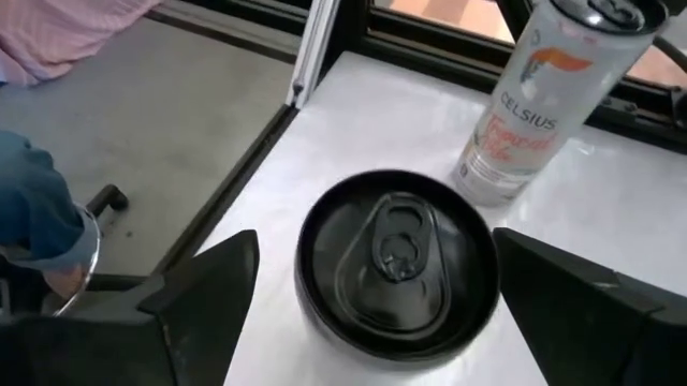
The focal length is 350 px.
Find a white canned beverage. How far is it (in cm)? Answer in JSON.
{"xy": [585, 39], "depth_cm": 16.7}
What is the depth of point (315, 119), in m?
0.34
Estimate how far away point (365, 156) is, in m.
0.32
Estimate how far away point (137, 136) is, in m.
1.35
